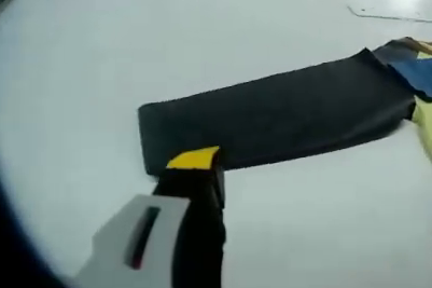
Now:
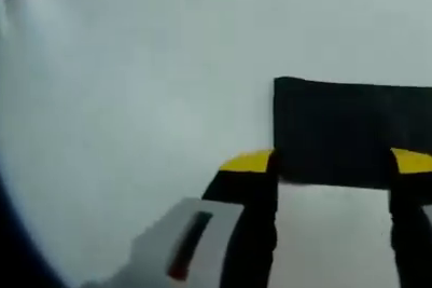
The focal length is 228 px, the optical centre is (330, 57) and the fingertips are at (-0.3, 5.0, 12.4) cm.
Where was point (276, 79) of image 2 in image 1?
[139, 108]
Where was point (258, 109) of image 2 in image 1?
[131, 135]
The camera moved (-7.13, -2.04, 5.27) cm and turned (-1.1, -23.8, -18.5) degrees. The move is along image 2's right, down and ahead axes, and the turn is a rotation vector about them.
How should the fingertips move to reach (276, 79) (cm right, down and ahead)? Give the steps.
Same point in image 1: (139, 108)
Lens distortion: too large to triangulate
Depth by eye ≈ 19.1 cm
Right of the camera ≈ -4.7 cm
Down from the camera ≈ 1.9 cm
Offset = (right, down, depth) - fingertips = (-4.7, 1.9, 19.1) - (-0.3, 5.0, 12.4) = (-4.4, -3.1, 6.7) cm
Would closing now pinch that exact spot? no
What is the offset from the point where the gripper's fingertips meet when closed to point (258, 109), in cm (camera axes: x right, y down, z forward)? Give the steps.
Same point in image 1: (131, 135)
Lens distortion: large, but it mostly cancels out here
Without the rotation = (131, 135) rotated by (1.1, 23.8, 18.5) degrees = (249, 75)
Shift in y = 75 - 109 = -34 px
Pixels from centre = 75 - 57 = 18 px
Depth = (focal length * move down - pixels from centre * move ahead) / shift = (228 * (-2.04) - 18 * 5.27) / (-34) = (-465.12 - 94.86) / (-34) = -559.98 / (-34) = 16.5 cm
Right of the camera ≈ -5.6 cm
Down from the camera ≈ 4.0 cm
Offset = (right, down, depth) - fingertips = (-5.6, 4.0, 16.5) - (-0.3, 5.0, 12.4) = (-5.3, -1.0, 4.1) cm
Would closing now pinch that exact spot? no
